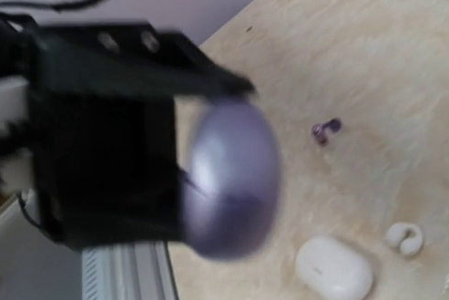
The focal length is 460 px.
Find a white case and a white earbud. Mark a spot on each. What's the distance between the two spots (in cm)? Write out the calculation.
White case: pixel (334, 271), depth ≈ 31.1 cm
White earbud: pixel (405, 238), depth ≈ 31.3 cm
Offset in the image plane ≈ 5.5 cm
Depth offset = 31.3 − 31.1 = 0.2 cm
Distance = √(offset in the image plane² + depth offset²) = √(5.5² + 0.2²) = 5.5 cm
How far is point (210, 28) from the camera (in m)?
0.85
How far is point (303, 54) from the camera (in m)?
0.58
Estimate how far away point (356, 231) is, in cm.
35.2
